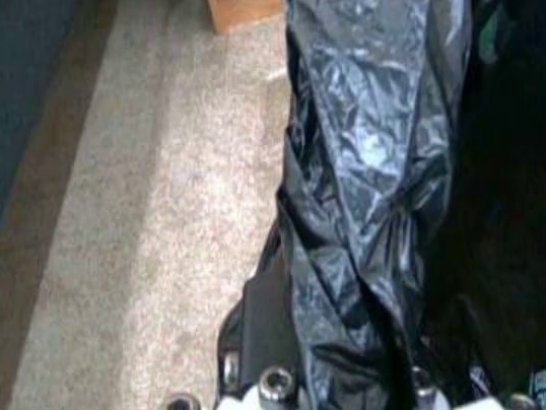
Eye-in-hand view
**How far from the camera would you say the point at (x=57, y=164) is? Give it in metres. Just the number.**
0.778

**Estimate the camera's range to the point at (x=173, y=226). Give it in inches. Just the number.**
25.5

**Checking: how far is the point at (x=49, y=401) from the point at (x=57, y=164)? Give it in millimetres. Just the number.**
326

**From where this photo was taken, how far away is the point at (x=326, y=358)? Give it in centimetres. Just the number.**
8.7

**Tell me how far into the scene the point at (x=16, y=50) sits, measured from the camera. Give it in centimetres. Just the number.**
47.8

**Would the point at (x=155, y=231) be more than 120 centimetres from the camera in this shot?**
no

